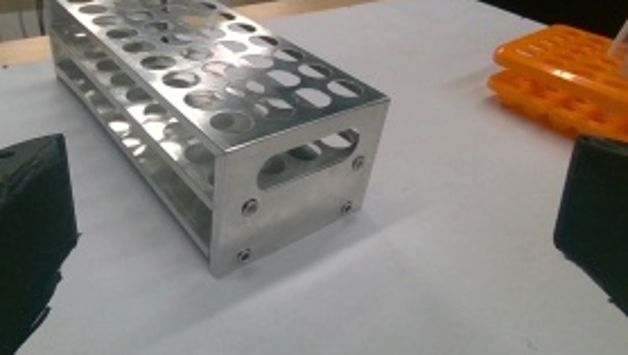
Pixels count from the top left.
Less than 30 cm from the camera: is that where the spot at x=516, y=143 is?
no
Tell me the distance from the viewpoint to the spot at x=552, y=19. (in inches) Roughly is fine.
about 49 in
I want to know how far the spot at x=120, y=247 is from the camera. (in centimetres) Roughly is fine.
about 24 cm
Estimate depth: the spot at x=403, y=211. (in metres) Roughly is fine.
about 0.30 m
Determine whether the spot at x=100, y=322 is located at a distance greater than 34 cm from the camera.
no
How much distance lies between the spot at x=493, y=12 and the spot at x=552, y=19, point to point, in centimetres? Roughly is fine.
about 70 cm
